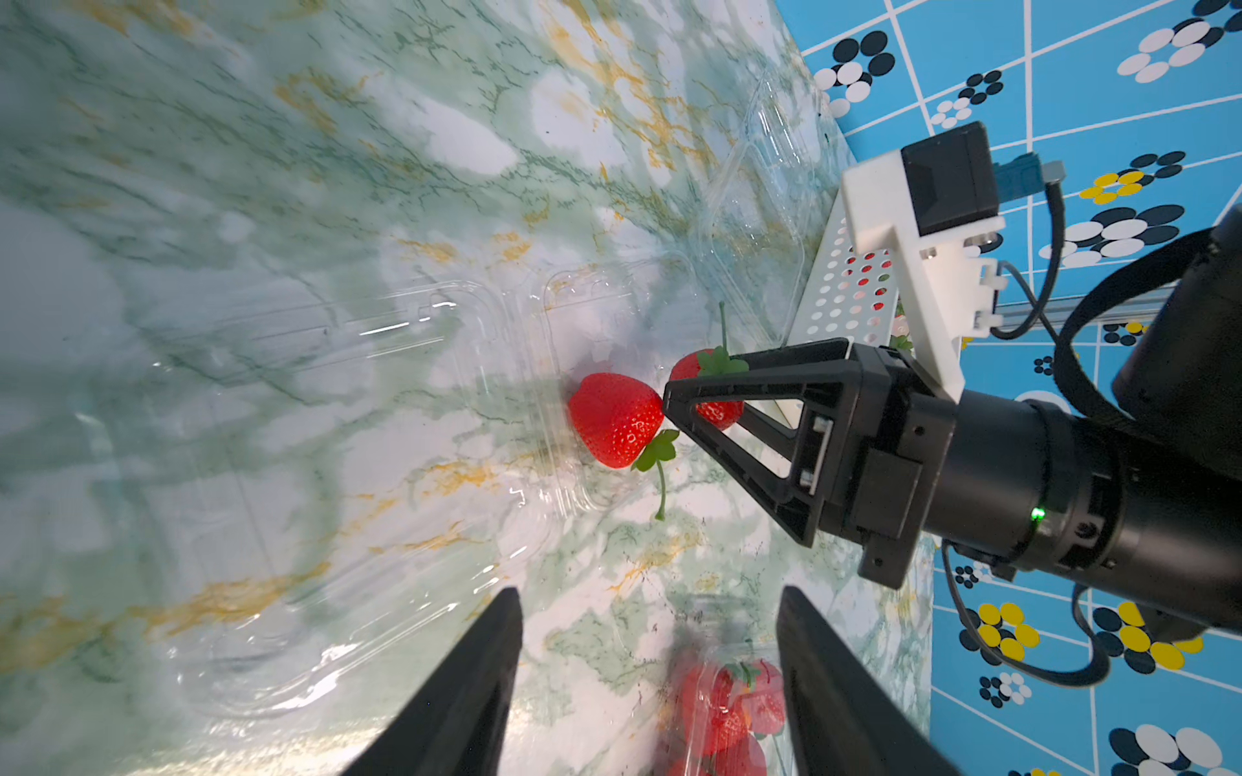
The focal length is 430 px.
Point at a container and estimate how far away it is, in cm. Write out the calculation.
Location: (321, 445)
Opposite edges: (291, 309), (357, 664)
Span in pixels = sqrt((357 - 291)^2 + (664 - 309)^2) = 361 px
Real span: about 11.1 cm
Distance from the camera = focal length * real span / span in pixels = 430 * 11.1 / 361 = 13.2 cm
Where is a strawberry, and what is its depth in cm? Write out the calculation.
Location: (614, 405)
Opposite edges: (607, 465), (662, 411)
Span in pixels = sqrt((662 - 607)^2 + (465 - 411)^2) = 77 px
Real span: about 3.4 cm
Distance from the camera = focal length * real span / span in pixels = 430 * 3.4 / 77 = 19.0 cm
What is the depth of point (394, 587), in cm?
15.4
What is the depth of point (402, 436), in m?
0.157
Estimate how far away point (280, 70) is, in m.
0.137
